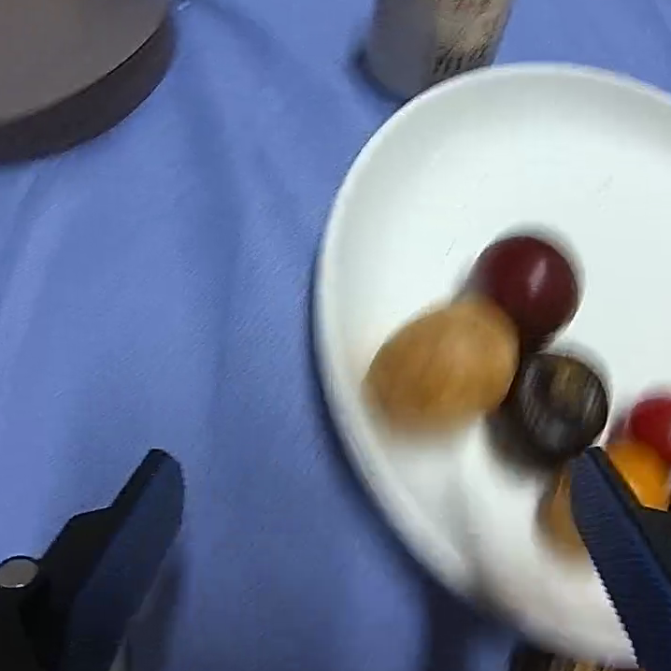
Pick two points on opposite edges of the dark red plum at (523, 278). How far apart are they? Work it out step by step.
Real size ≈ 3.6 cm
Edge pixels: (495, 243), (562, 325)
Size in pixels = √((562 − 495)² + (325 − 243)²) = 106 px
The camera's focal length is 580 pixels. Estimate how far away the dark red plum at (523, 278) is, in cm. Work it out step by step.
Depth = focal length × real size / size in pixels = 580 × 3.6 / 106 = 19.7 cm
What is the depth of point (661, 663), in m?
0.07
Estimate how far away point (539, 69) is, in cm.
24.9
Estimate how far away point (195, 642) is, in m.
0.16
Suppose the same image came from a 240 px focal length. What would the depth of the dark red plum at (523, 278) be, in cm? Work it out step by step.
Depth = focal length × real size / size in pixels = 240 × 3.6 / 106 = 8.2 cm
